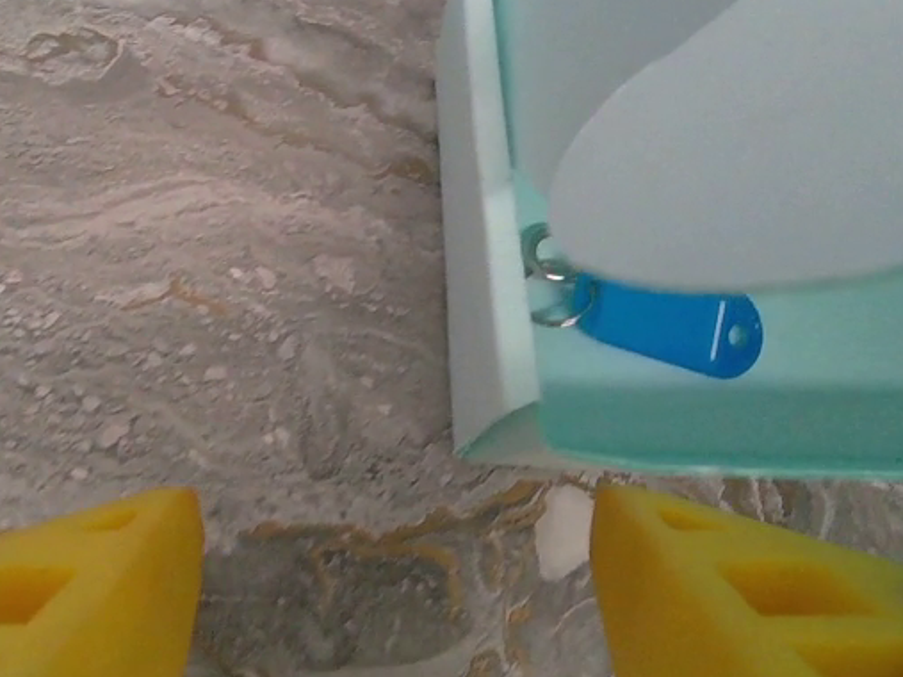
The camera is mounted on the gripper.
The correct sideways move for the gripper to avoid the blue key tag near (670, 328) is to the left.
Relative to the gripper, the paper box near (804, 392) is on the right.
